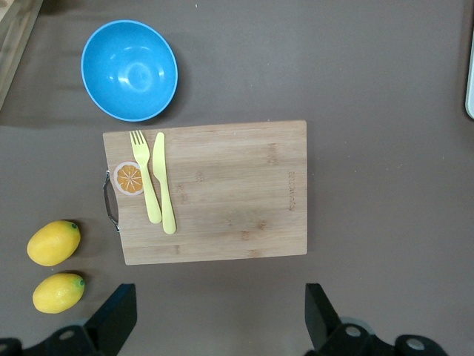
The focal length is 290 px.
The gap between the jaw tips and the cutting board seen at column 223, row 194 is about 32.4cm.
